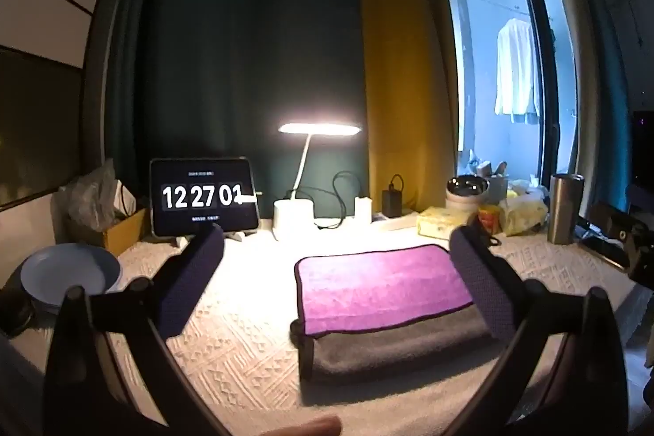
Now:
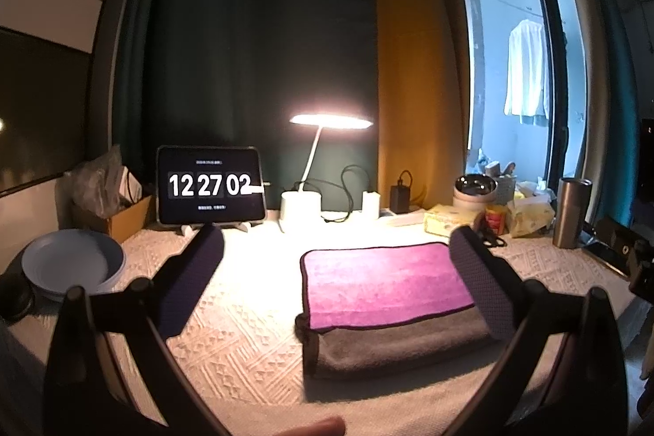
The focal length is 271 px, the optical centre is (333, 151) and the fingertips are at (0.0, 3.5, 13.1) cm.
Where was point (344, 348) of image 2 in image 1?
[339, 351]
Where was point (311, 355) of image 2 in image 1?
[307, 360]
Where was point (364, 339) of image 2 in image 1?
[359, 343]
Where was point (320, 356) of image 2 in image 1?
[316, 360]
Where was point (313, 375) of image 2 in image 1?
[310, 379]
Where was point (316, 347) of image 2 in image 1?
[312, 352]
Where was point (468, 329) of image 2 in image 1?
[464, 329]
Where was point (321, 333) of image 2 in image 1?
[316, 338]
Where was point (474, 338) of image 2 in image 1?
[469, 337]
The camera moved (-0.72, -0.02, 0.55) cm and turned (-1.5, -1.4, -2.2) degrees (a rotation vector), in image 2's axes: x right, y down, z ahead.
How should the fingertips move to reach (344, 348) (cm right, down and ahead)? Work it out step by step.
In image 1: (339, 351)
Lens distortion: too large to triangulate
Depth ≈ 23.4 cm
Right of the camera ≈ 1.1 cm
Down from the camera ≈ 21.1 cm
From the fingertips = (right, down, depth) − fingertips = (1.1, 21.1, 23.4) − (0.0, 3.5, 13.1) = (1.1, 17.6, 10.3) cm
Between the fingers? no
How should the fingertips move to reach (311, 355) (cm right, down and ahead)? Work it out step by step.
In image 1: (307, 360)
Lens distortion: too large to triangulate
Depth ≈ 21.2 cm
Right of the camera ≈ -2.2 cm
Down from the camera ≈ 20.3 cm
From the fingertips = (right, down, depth) − fingertips = (-2.2, 20.3, 21.2) − (0.0, 3.5, 13.1) = (-2.2, 16.8, 8.1) cm
Between the fingers? no
